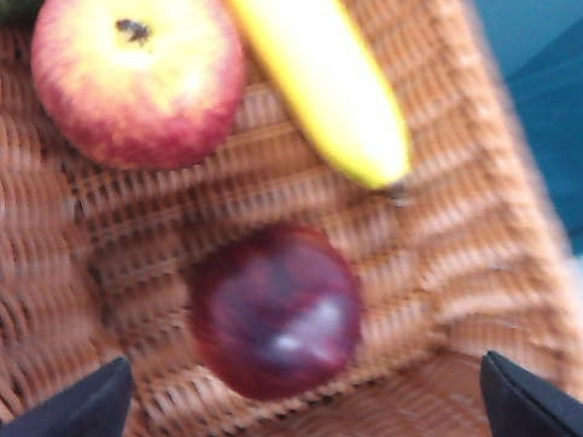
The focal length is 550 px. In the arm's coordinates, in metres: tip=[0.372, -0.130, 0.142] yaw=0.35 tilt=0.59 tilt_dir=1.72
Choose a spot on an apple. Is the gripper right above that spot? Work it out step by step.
Apple: pixel (136, 62)
Where the gripper would land: (290, 366)
Error right in the image ≈ -0.049 m
Error up in the image ≈ 0.093 m
Image right, in the arm's axes = (cos(yaw), sin(yaw)) = (cos(0.35), sin(0.35)) = (0.939, 0.343)
Image up, in the arm's axes = (-sin(yaw), cos(yaw)) = (-0.343, 0.939)
Move = error right × image right + error up × image up = -0.049 × (0.939, 0.343) + 0.093 × (-0.343, 0.939) = (-0.078, 0.071) m
Goal = tip + move = (0.372, -0.130) + (-0.078, 0.071) = (0.294, -0.059) m
Distance to move = √((-0.078)² + 0.071²) = 0.105 m
Lined up (within 0.02 m)? 0.105 ≥ 0.02, so no
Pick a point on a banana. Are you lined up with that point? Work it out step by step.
Banana: pixel (307, 57)
Where the gripper would land: (290, 366)
Error right in the image ≈ 0.007 m
Error up in the image ≈ 0.115 m
Image right, in the arm's axes = (cos(yaw), sin(yaw)) = (cos(0.35), sin(0.35)) = (0.939, 0.343)
Image up, in the arm's axes = (-sin(yaw), cos(yaw)) = (-0.343, 0.939)
Move = error right × image right + error up × image up = 0.007 × (0.939, 0.343) + 0.115 × (-0.343, 0.939) = (-0.033, 0.110) m
Goal = tip + move = (0.372, -0.130) + (-0.033, 0.110) = (0.339, -0.020) m
Distance to move = √((-0.033)² + 0.110²) = 0.115 m
Lined up (within 0.02 m)? 0.115 ≥ 0.02, so no
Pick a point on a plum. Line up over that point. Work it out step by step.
Plum: pixel (274, 312)
Where the gripper would land: (290, 366)
Error right in the image ≈ -0.006 m
Error up in the image ≈ 0.017 m
Image right, in the arm's axes = (cos(yaw), sin(yaw)) = (cos(0.35), sin(0.35)) = (0.939, 0.343)
Image up, in the arm's axes = (-sin(yaw), cos(yaw)) = (-0.343, 0.939)
Move = error right × image right + error up × image up = -0.006 × (0.939, 0.343) + 0.017 × (-0.343, 0.939) = (-0.011, 0.014) m
Goal = tip + move = (0.372, -0.130) + (-0.011, 0.014) = (0.361, -0.116) m
Distance to move = √((-0.011)² + 0.014²) = 0.018 m
Lined up already (within 0.02 m)? 0.018 < 0.02, so yes
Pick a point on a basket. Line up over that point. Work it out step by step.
Basket: pixel (482, 238)
Where the gripper would land: (290, 366)
Error right in the image ≈ 0.076 m
Error up in the image ≈ 0.048 m
Image right, in the arm's axes = (cos(yaw), sin(yaw)) = (cos(0.35), sin(0.35)) = (0.939, 0.343)
Image up, in the arm's axes = (-sin(yaw), cos(yaw)) = (-0.343, 0.939)
Move = error right × image right + error up × image up = 0.076 × (0.939, 0.343) + 0.048 × (-0.343, 0.939) = (0.055, 0.071) m
Goal = tip + move = (0.372, -0.130) + (0.055, 0.071) = (0.427, -0.059) m
Distance to move = √(0.055² + 0.071²) = 0.090 m
Lined up already (within 0.02 m)? 0.090 ≥ 0.02, so no
